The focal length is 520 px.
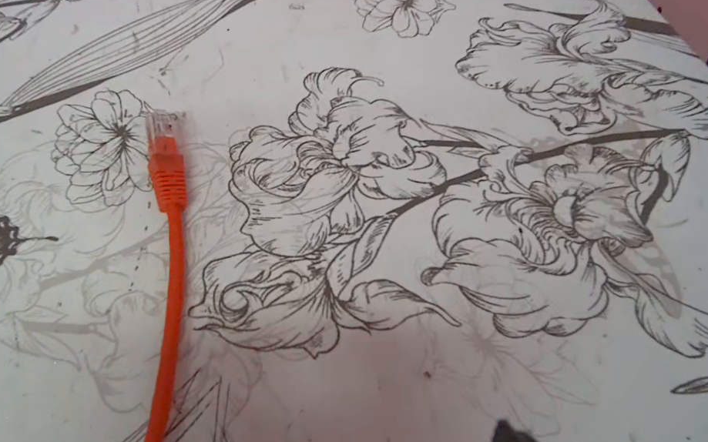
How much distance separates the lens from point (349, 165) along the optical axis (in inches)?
9.03

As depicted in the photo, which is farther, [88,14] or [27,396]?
[88,14]

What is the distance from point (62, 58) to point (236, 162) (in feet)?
0.363

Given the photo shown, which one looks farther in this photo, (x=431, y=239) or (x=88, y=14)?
(x=88, y=14)

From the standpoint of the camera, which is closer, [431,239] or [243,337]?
[243,337]

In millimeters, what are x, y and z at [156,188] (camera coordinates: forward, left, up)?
(198, 80, 12)

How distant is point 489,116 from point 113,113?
0.175m

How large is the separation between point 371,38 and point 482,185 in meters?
0.097

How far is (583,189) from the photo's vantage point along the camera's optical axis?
9.59 inches

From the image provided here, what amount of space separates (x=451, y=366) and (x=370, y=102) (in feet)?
0.387

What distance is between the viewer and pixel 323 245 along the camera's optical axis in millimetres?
207

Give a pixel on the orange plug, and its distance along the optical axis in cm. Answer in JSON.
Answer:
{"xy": [166, 136], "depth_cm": 20.7}

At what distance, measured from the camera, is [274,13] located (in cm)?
27.7

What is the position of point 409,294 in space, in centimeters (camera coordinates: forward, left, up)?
(20.2, -1.8, -2.4)

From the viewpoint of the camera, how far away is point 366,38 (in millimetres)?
277

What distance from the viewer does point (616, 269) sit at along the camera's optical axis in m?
0.224

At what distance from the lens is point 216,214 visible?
0.205 m

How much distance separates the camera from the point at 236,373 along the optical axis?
0.174 m
